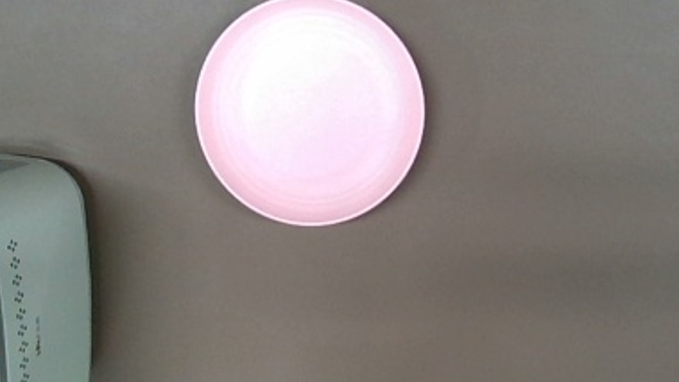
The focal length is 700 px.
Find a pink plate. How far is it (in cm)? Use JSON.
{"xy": [307, 108], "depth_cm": 61.9}
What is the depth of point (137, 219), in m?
0.65
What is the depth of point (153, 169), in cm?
64.0
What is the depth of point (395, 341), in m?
0.67
